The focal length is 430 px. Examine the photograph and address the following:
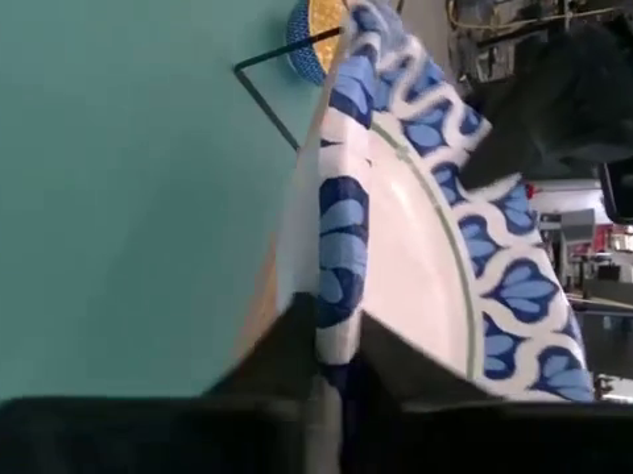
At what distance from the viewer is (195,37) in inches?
16.79

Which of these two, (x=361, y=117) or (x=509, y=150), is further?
(x=509, y=150)

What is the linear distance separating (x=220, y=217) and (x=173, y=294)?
0.101 meters

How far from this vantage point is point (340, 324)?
0.263 feet

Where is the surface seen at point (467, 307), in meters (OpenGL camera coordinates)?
(0.071, -0.033, -0.209)

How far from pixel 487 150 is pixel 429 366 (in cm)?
16.7

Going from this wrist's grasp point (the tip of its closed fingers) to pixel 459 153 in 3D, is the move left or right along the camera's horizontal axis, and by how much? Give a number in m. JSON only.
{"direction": "right", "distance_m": 0.067}

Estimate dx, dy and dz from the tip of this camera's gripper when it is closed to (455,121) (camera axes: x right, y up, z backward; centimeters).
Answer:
(6.5, 7.4, -10.0)

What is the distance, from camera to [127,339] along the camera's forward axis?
1.172 feet

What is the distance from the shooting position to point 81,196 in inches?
12.62

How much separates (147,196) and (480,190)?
282mm

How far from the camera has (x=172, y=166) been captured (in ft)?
1.314

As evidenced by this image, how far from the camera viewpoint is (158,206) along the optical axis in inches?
15.22

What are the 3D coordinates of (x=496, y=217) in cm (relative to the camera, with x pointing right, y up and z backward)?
(8.7, 0.9, -21.7)

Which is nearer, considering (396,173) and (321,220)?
(321,220)

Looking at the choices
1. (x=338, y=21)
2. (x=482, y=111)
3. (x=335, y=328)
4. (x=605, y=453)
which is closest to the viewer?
(x=605, y=453)

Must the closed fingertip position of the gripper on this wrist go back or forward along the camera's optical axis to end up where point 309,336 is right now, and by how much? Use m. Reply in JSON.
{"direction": "back", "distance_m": 0.029}

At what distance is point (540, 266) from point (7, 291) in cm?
32.5

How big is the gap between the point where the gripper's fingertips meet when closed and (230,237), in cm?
37.8

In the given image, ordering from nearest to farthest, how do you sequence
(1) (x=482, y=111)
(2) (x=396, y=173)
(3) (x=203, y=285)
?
(2) (x=396, y=173) → (1) (x=482, y=111) → (3) (x=203, y=285)

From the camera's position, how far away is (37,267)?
0.957 feet

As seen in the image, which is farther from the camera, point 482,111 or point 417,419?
point 482,111

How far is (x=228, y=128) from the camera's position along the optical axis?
0.469 metres

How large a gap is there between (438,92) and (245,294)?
0.352 meters

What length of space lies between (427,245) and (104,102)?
28.8 cm

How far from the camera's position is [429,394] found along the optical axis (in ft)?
0.199

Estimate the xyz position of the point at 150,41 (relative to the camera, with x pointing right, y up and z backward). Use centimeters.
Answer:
(-15.1, 17.9, -37.8)
